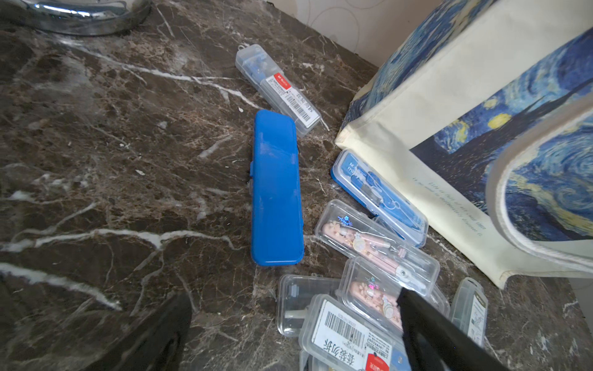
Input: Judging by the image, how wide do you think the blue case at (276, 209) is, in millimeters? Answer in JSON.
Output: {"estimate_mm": 50}
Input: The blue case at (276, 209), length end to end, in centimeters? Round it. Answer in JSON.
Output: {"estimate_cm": 16}
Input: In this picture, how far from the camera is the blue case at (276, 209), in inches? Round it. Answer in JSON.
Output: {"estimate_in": 8}
